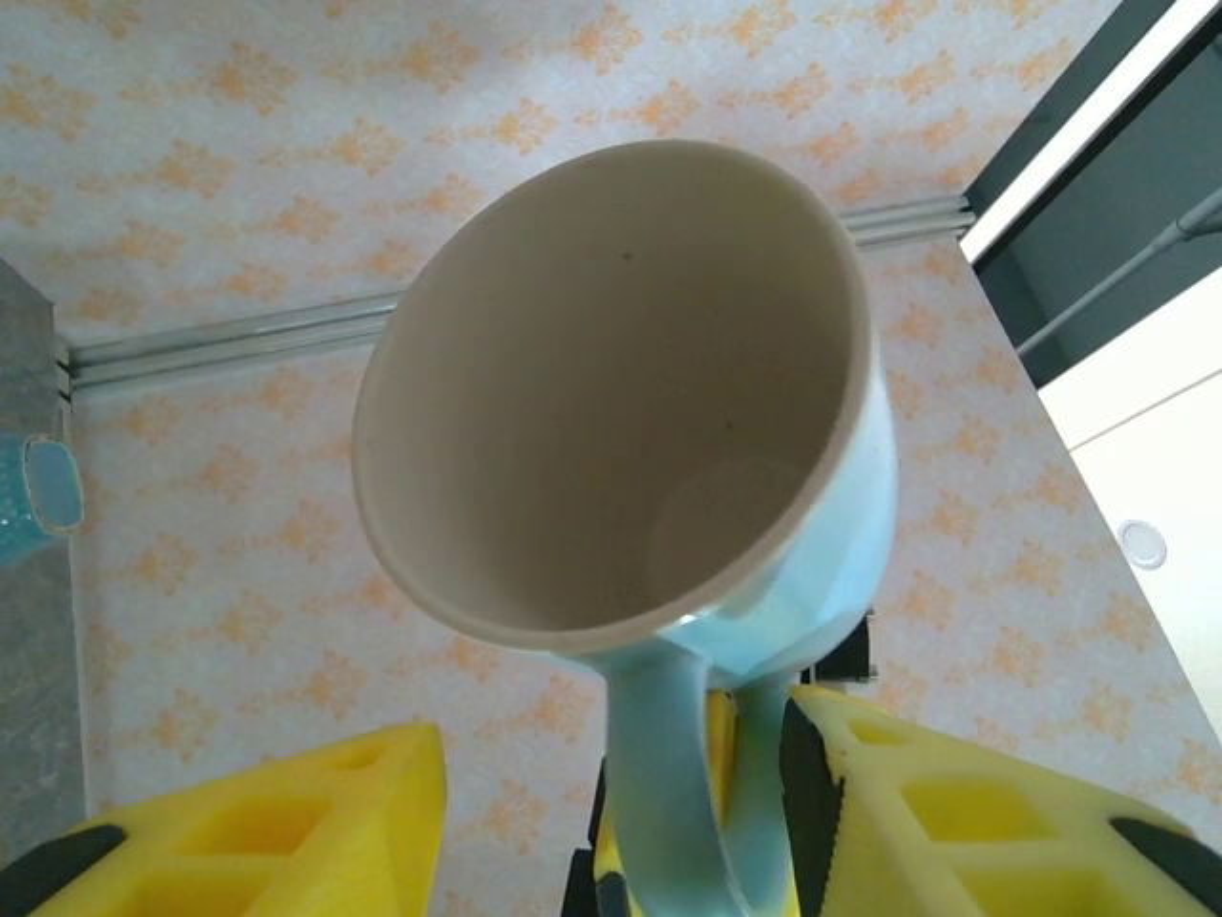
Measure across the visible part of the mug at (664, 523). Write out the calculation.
True size ≈ 8.5 cm
Edge pixels: (354, 430), (875, 587)
Size in the image = √((875 − 354)² + (587 − 430)²) = 544 px
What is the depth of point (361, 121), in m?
0.547
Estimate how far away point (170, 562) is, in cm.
66.2
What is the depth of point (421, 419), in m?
0.131
